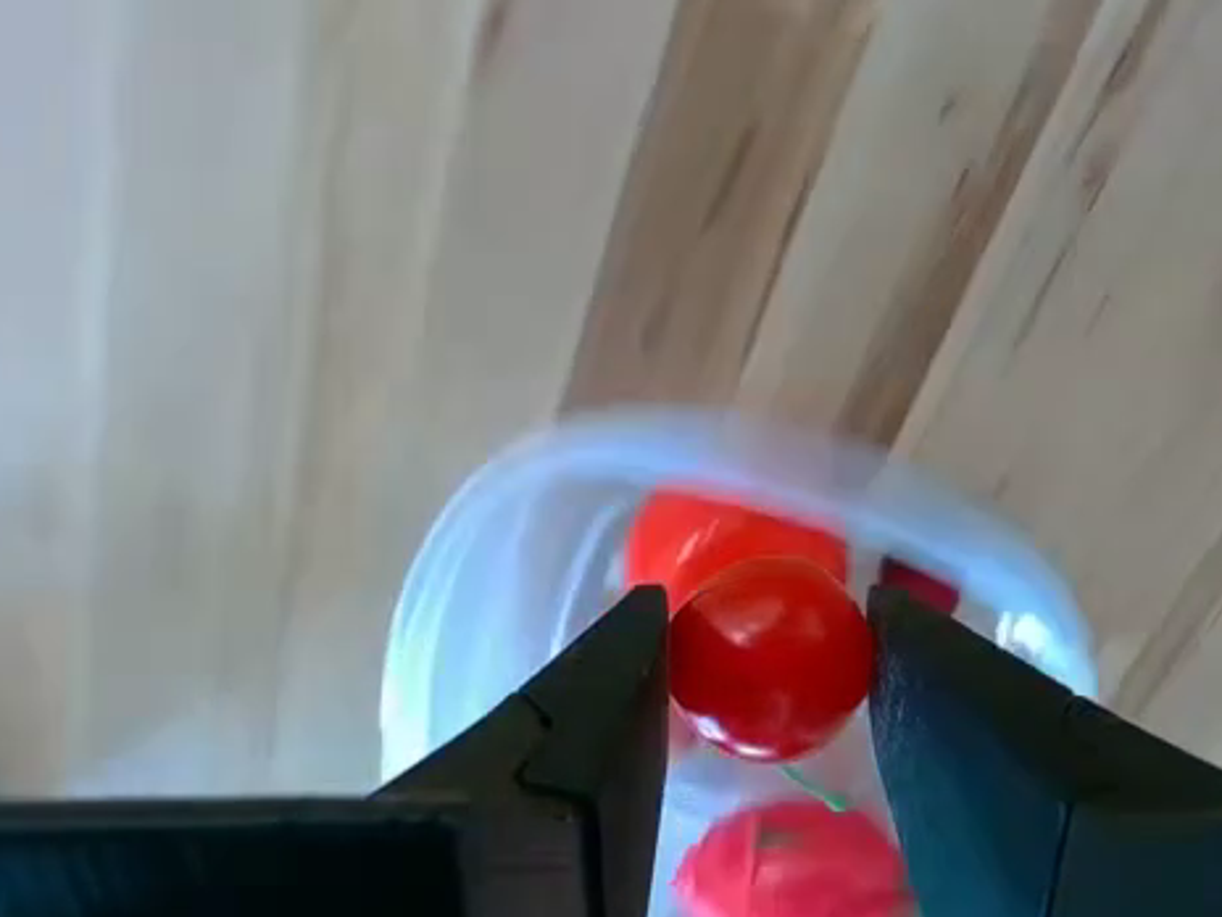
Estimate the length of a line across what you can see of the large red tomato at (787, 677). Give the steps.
Physical size ≈ 2.3 cm
Opposite edges: (700, 590), (838, 728)
Size in the image = √((838 − 700)² + (728 − 590)²) = 195 px
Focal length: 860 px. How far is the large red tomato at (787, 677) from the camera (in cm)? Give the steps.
Depth = focal length × physical size ÷ size in the image = 860 × 2.3 ÷ 195 = 10.1 cm
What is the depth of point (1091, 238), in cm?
19.6
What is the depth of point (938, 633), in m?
0.090
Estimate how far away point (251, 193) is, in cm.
22.2
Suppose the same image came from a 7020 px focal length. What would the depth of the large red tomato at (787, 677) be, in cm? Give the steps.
Depth = focal length × physical size ÷ size in the image = 7020 × 2.3 ÷ 195 = 82.8 cm
